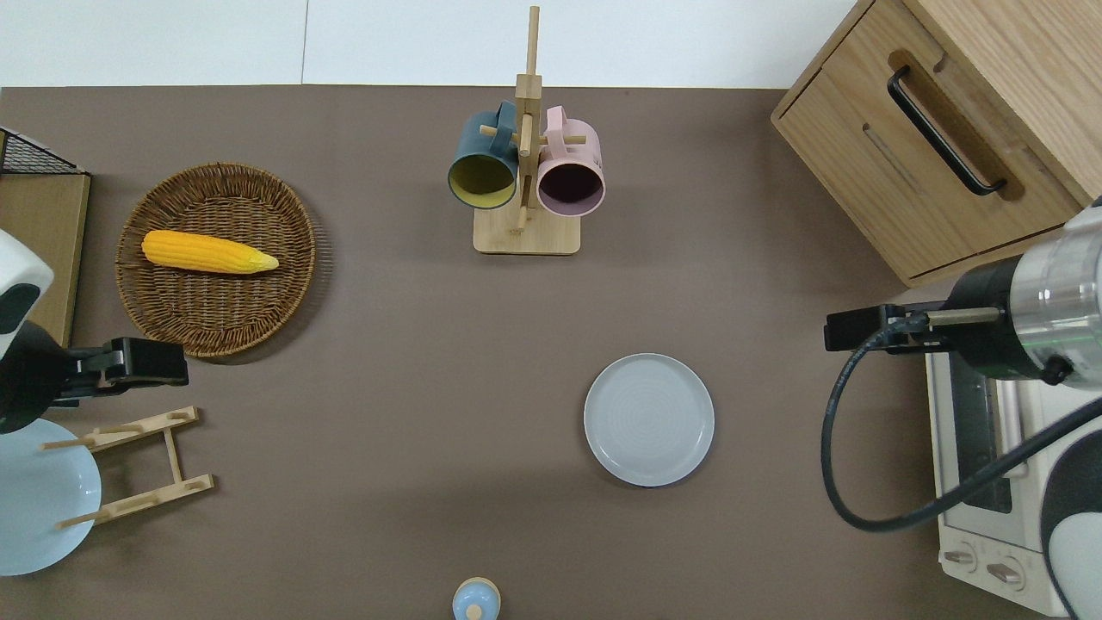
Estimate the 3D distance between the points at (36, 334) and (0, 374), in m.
0.040
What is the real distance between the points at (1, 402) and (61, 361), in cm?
4.3
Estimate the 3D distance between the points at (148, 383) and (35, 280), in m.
0.141
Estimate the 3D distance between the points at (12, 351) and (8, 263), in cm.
6.5
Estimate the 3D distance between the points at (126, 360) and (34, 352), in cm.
4.7
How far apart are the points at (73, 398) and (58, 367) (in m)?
0.039
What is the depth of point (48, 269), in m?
0.324
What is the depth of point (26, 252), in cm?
32.0
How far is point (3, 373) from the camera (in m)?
0.336
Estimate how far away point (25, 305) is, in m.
0.322
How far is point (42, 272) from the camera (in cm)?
32.1
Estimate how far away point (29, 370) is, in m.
0.353
